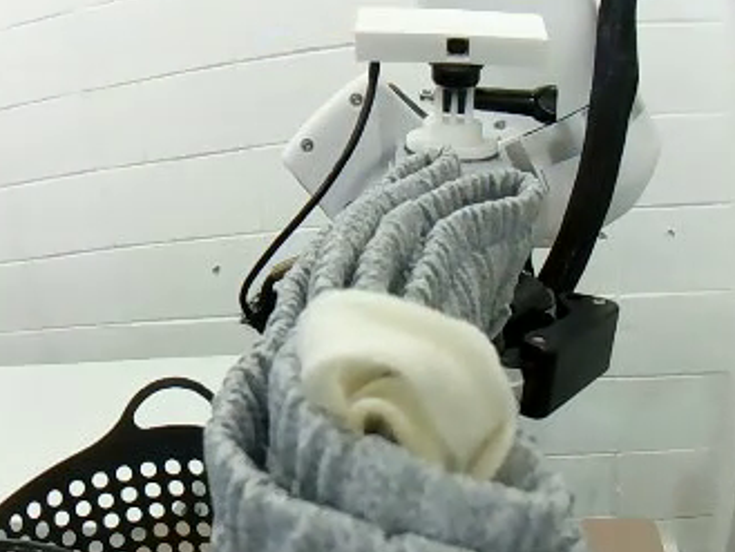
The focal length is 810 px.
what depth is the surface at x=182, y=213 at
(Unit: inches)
The surface at x=182, y=213 sits about 71.0 inches away.

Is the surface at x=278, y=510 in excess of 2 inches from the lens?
yes

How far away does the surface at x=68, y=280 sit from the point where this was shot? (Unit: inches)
Somewhere near 74.0 inches.

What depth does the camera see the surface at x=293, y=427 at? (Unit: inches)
About 3.2 inches from the camera.

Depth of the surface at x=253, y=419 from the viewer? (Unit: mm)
The camera is 91 millimeters from the surface at x=253, y=419.

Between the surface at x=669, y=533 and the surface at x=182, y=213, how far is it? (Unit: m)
Somewhere around 1.388 meters.

